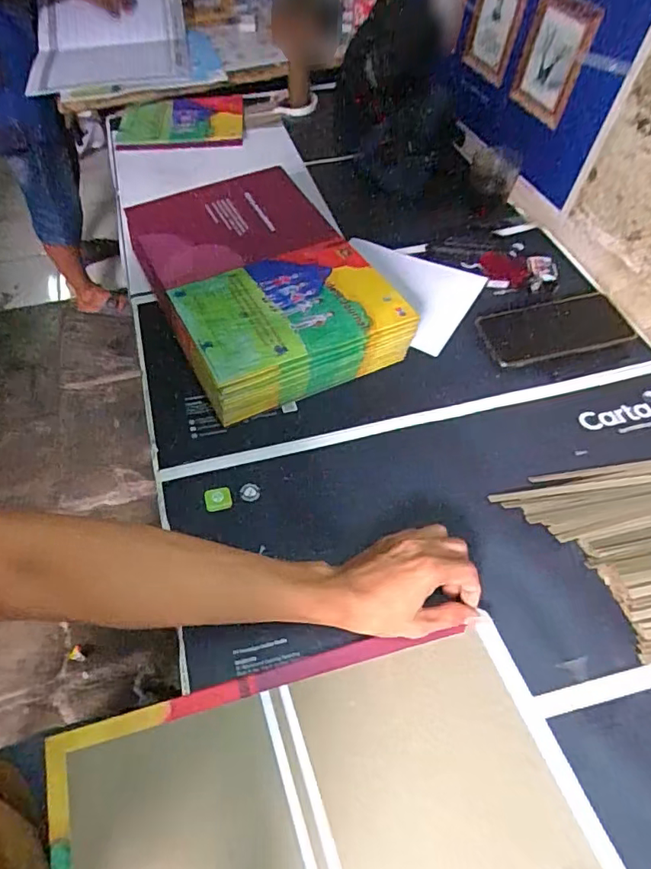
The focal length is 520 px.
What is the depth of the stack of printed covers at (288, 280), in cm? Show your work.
Edge pixels: (223, 178), (331, 389)
True span across the view ~ 30.6 cm
Span in the image = sqrt((331 - 223)**2 + (389 - 178)**2) = 237 px
Distance = focal length * true span / span in the image = 520 * 30.6 / 237 = 67.1 cm
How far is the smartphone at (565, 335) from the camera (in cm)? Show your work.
Edge pixels: (483, 345), (621, 316)
True span across the view ~ 17.0 cm
Span in the image = sqrt((621 - 483)**2 + (345 - 316)**2) = 141 px
Distance = focal length * true span / span in the image = 520 * 17.0 / 141 = 62.7 cm
